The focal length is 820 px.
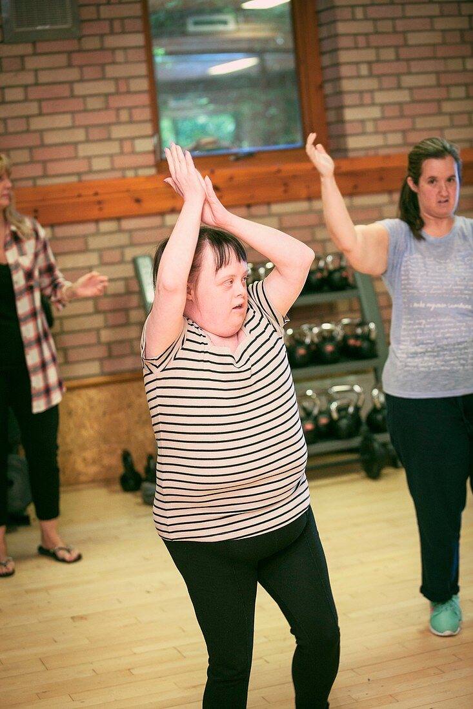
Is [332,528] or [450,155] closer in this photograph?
[450,155]

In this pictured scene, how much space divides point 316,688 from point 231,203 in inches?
152

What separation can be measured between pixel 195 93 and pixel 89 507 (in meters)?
2.79

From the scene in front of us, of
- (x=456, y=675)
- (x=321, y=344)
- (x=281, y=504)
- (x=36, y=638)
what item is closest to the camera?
(x=281, y=504)

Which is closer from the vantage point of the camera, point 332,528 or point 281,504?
point 281,504

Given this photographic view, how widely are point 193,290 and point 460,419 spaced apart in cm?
114

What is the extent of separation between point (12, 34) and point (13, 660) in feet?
12.4

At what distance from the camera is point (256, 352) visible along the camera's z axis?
1.78 metres

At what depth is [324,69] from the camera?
5.64m

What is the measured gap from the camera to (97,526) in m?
4.34

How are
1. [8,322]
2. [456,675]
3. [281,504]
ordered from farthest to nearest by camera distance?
1. [8,322]
2. [456,675]
3. [281,504]

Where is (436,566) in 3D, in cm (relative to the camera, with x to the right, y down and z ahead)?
(63, 67, 261)

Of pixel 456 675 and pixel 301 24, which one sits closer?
pixel 456 675

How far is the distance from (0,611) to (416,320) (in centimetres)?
197

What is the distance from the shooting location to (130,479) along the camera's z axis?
4930mm

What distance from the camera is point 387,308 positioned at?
5.66 metres

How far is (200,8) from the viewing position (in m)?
5.45

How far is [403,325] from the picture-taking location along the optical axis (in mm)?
2580

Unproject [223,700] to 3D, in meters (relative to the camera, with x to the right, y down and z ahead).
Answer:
(-0.03, 0.74, 1.77)

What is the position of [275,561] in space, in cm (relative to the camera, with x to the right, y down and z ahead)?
(9, 45, 181)

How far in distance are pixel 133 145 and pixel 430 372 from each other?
330cm

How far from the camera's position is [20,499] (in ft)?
14.1

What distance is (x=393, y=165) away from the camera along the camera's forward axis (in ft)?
18.2
